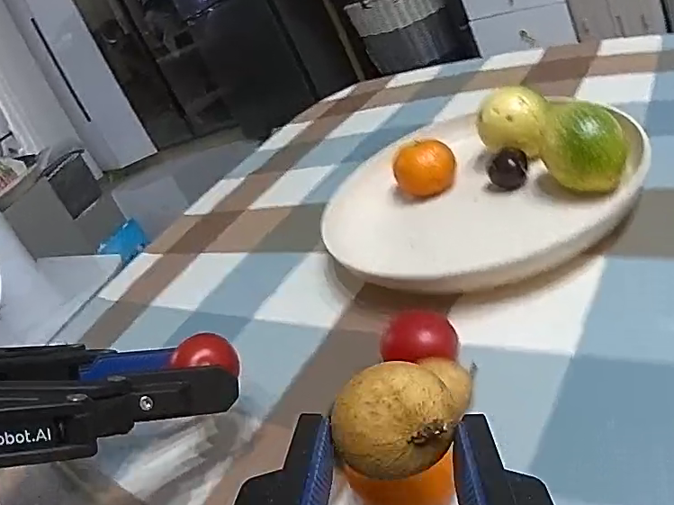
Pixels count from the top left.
For my lab report, what is the width of the brown-yellow fruit @ (391, 423)?

approximately 2.8 cm

Who is nearer to the camera, the plate @ (471, 237) or the brown-yellow fruit @ (391, 423)?

the brown-yellow fruit

what depth is the tomato @ (417, 334) at

approximately 22.7 cm

What distance is there between the brown-yellow fruit @ (391, 423) and the plate @ (471, 237)?

approximately 20.4 cm

